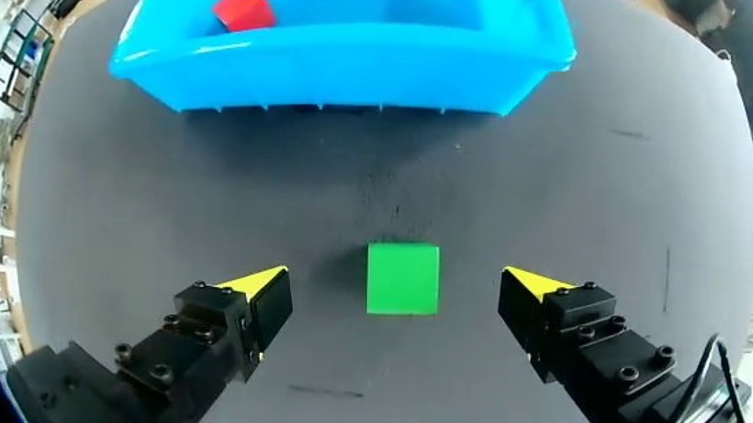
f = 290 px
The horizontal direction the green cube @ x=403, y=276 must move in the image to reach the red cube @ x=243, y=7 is left.
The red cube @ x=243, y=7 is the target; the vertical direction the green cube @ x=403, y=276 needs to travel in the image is up.
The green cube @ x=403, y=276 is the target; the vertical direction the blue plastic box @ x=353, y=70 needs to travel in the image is down.
